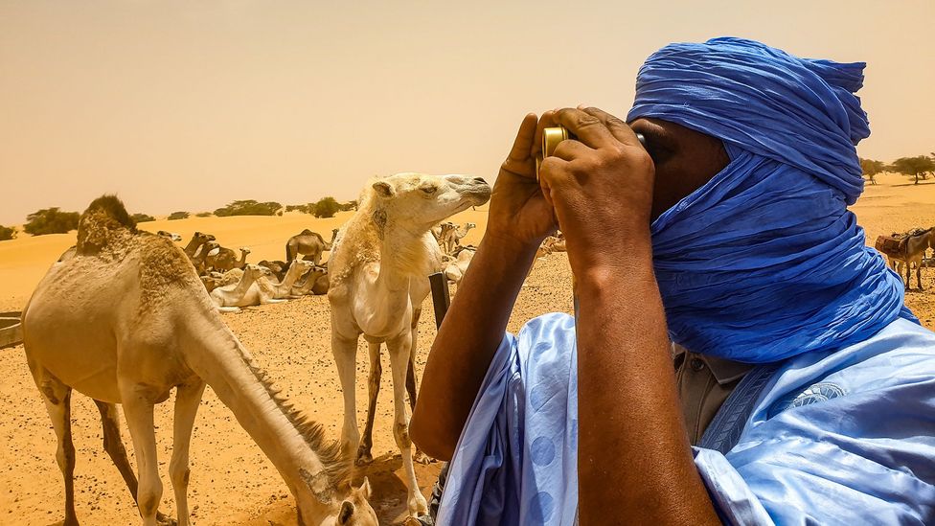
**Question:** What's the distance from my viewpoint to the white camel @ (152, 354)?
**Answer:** 4.30m

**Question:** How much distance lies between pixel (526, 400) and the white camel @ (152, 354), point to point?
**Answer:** 2.72m

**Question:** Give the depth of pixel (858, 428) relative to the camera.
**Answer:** 1.74m

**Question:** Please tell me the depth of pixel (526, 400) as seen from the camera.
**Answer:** 2.25m

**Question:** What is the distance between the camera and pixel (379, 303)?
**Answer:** 5.22m

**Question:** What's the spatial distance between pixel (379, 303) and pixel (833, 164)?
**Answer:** 3.60m

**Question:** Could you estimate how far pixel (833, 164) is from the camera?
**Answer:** 1.95m

